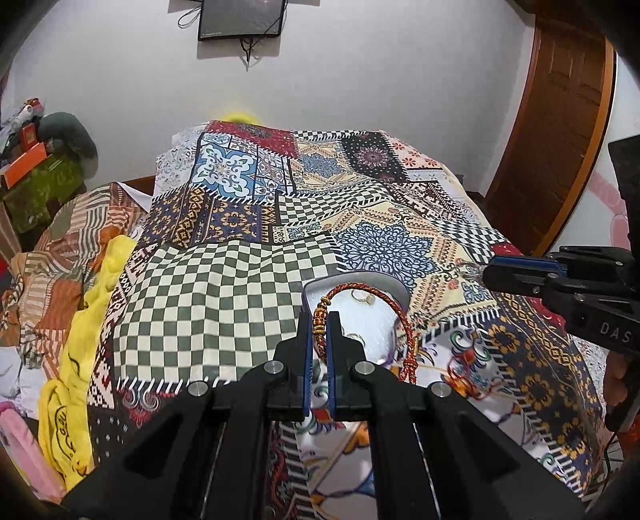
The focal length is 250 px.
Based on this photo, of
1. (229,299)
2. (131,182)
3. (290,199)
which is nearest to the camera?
(229,299)

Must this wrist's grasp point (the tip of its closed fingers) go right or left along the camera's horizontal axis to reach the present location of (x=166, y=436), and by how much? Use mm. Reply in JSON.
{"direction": "left", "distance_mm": 43}

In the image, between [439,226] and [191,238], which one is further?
[439,226]

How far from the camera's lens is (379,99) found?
119.7 cm

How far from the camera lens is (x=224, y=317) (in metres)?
0.221

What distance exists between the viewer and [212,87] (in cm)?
93.6

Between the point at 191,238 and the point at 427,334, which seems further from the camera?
the point at 191,238

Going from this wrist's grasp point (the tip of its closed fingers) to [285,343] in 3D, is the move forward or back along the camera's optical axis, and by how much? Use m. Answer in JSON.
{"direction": "back", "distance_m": 0.035}

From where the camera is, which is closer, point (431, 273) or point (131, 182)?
point (431, 273)

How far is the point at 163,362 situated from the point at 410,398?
212 millimetres

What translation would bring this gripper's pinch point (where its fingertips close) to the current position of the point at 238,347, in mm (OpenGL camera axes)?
(-74, -46, -74)

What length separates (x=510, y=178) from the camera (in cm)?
151.0

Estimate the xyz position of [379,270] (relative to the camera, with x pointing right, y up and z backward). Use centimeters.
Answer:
(6.7, -1.5, -27.9)

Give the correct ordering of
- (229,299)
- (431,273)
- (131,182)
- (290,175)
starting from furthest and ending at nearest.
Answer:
(131,182) > (290,175) > (431,273) > (229,299)

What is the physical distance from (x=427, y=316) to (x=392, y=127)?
57.56 inches

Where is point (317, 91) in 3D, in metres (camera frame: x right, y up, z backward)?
(-0.021, 0.889, -1.101)

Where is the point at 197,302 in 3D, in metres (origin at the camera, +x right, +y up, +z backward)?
(-0.120, -0.044, -0.215)

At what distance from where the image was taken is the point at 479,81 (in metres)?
1.141

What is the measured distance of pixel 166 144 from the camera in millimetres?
1053

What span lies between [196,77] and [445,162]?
69.33 inches

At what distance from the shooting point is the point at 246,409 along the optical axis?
59mm

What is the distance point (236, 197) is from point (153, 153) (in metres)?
1.132

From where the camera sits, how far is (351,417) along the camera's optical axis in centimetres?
6.6

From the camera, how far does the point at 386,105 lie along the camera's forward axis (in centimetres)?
123.3

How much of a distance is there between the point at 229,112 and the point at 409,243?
121.0 cm

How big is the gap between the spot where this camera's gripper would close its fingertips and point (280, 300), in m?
0.120

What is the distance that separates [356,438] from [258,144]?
588 mm
